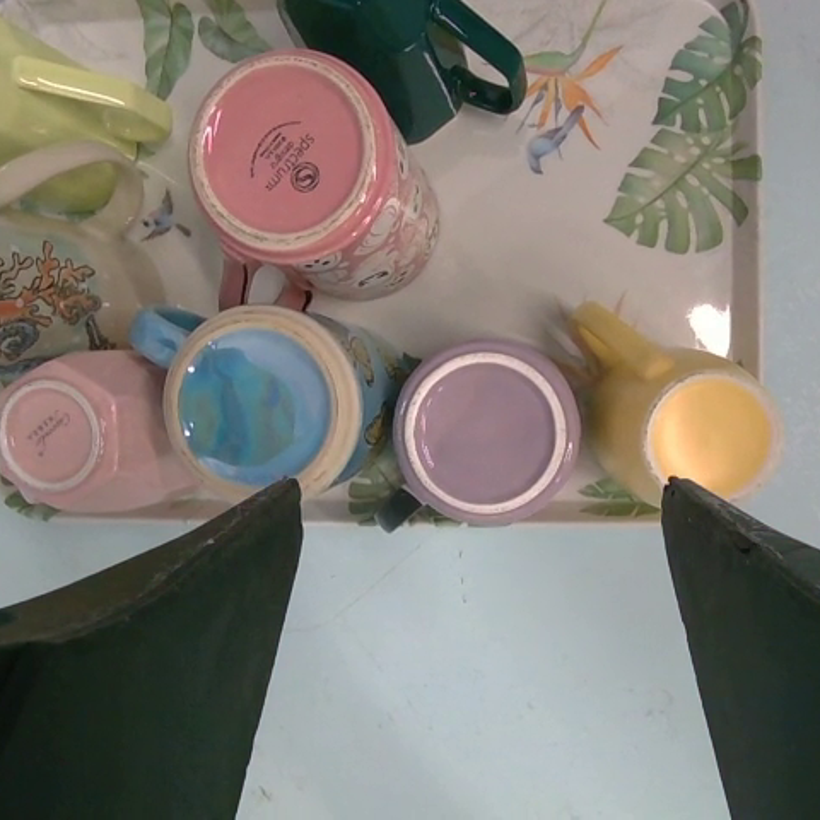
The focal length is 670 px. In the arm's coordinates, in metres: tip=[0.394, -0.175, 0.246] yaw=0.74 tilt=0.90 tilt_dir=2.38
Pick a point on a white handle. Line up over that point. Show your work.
White handle: at (7, 183)
Where the gripper would land: (514, 460)
Error right in the image ≈ -0.226 m
Error up in the image ≈ 0.128 m
Image right, in the arm's axes = (cos(yaw), sin(yaw)) = (cos(0.74), sin(0.74)) = (0.738, 0.674)
Image up, in the arm's axes = (-sin(yaw), cos(yaw)) = (-0.674, 0.738)
Move = error right × image right + error up × image up = -0.226 × (0.738, 0.674) + 0.128 × (-0.674, 0.738) = (-0.253, -0.058) m
Target = tip + move = (0.394, -0.175) + (-0.253, -0.058) = (0.141, -0.233) m
Length of the move = √((-0.253)² + (-0.058)²) = 0.260 m
Already lined up (within 0.02 m)? 0.260 ≥ 0.02, so no
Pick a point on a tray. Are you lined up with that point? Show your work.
Tray: at (554, 222)
Where the gripper would land: (514, 460)
Error right in the image ≈ 0.020 m
Error up in the image ≈ 0.128 m
Image right, in the arm's axes = (cos(yaw), sin(yaw)) = (cos(0.74), sin(0.74)) = (0.738, 0.674)
Image up, in the arm's axes = (-sin(yaw), cos(yaw)) = (-0.674, 0.738)
Move = error right × image right + error up × image up = 0.020 × (0.738, 0.674) + 0.128 × (-0.674, 0.738) = (-0.072, 0.108) m
Target = tip + move = (0.394, -0.175) + (-0.072, 0.108) = (0.322, -0.067) m
Length of the move = √((-0.072)² + 0.108²) = 0.130 m
Lined up (within 0.02 m)? 0.130 ≥ 0.02, so no
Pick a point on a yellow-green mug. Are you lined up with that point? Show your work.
Yellow-green mug: at (672, 410)
Where the gripper would land: (514, 460)
Error right in the image ≈ 0.065 m
Error up in the image ≈ 0.021 m
Image right, in the arm's axes = (cos(yaw), sin(yaw)) = (cos(0.74), sin(0.74)) = (0.738, 0.674)
Image up, in the arm's axes = (-sin(yaw), cos(yaw)) = (-0.674, 0.738)
Move = error right × image right + error up × image up = 0.065 × (0.738, 0.674) + 0.021 × (-0.674, 0.738) = (0.034, 0.059) m
Target = tip + move = (0.394, -0.175) + (0.034, 0.059) = (0.428, -0.116) m
Length of the move = √(0.034² + 0.059²) = 0.068 m
Lined up (within 0.02 m)? 0.068 ≥ 0.02, so no
